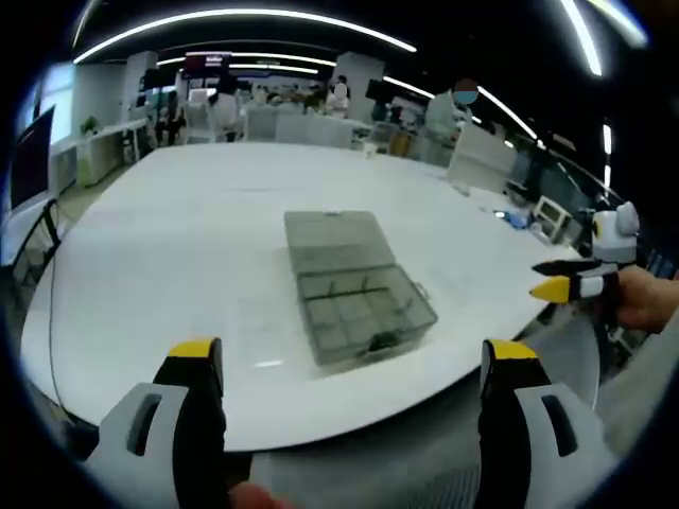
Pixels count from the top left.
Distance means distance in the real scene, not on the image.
The vector from the spot at pixel 498,120 to the spot at pixel 354,233 has a length of 536.1 cm.
The spot at pixel 406,376 sits 24.3 cm from the camera.
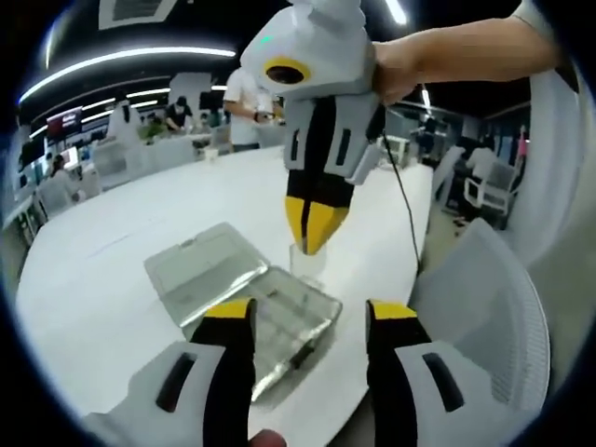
The vector from the spot at pixel 413,275 to the spot at pixel 293,223 has a length of 29.7 cm.
The spot at pixel 359,195 sits 68.2 cm from the camera.
